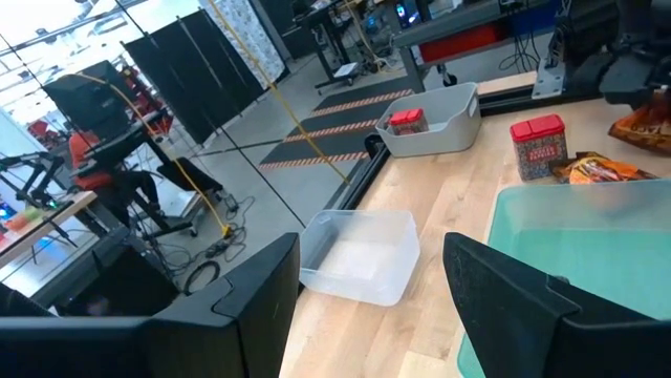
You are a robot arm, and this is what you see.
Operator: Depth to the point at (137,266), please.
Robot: Depth: 2.17 meters.
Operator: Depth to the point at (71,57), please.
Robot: Depth: 4.06 meters.
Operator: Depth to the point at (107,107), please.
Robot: Depth: 2.61 meters.
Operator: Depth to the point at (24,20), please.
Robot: Depth: 3.78 meters.
